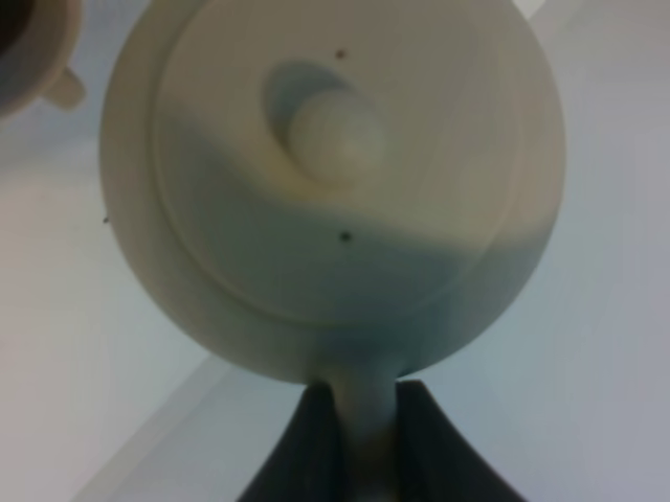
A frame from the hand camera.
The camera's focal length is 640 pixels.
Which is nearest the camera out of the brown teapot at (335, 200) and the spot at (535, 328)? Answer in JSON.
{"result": "brown teapot at (335, 200)"}
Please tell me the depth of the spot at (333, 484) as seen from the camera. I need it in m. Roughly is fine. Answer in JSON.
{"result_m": 0.09}
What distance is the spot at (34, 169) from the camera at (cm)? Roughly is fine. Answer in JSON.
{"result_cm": 24}
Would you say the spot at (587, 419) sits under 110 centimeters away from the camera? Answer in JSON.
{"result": true}
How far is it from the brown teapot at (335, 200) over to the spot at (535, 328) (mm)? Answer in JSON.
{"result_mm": 366}
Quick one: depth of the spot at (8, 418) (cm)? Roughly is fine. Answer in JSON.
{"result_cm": 35}
